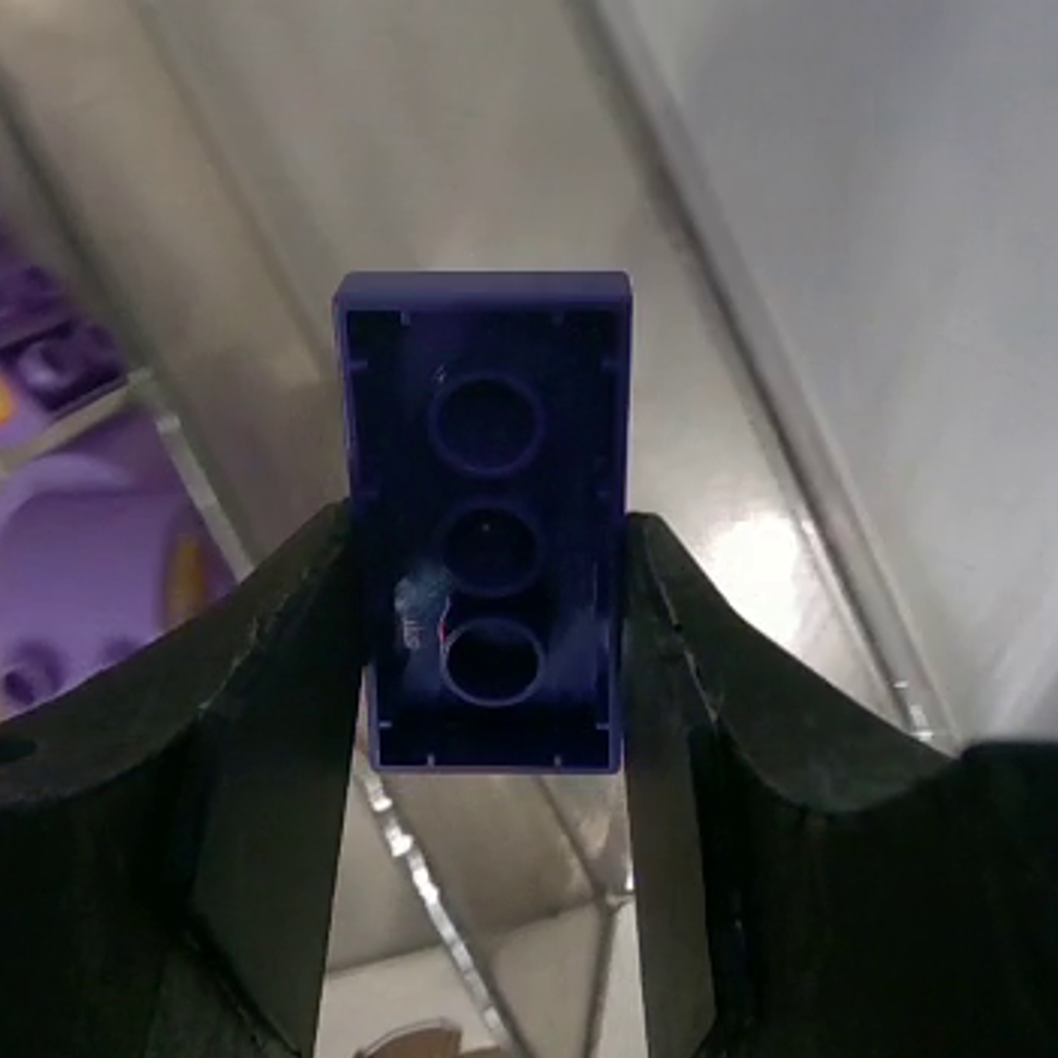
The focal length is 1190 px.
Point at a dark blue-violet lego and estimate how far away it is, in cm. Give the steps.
Pixel: (483, 378)
Opposite edges: (354, 521), (622, 521)
Size in pixels = 622 − 354 = 268 px
True size ≈ 3.1 cm
Distance from the camera = focal length × true size / size in pixels = 1190 × 3.1 / 268 = 13.8 cm
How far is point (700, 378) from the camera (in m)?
0.219
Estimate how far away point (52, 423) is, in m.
0.212
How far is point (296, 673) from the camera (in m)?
0.103
